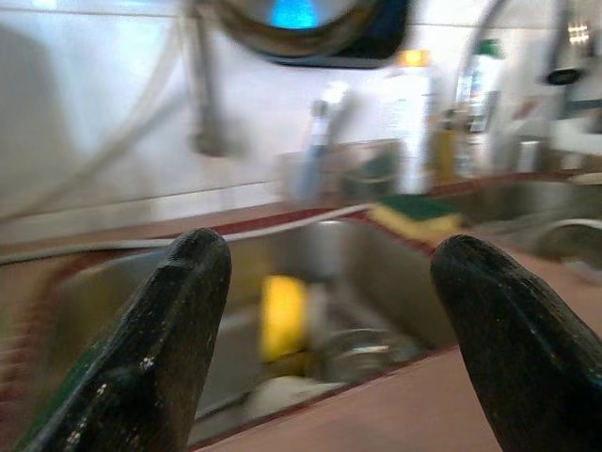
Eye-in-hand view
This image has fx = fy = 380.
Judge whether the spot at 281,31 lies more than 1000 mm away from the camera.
No.
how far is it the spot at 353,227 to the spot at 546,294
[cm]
Roughly 47.6 cm.
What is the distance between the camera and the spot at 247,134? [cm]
Somewhere near 55.7 cm.
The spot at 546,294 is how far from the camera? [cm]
Roughly 7.0 cm from the viewpoint.
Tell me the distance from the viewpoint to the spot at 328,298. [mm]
574 mm or so.
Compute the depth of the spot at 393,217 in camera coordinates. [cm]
The depth is 47.8 cm.
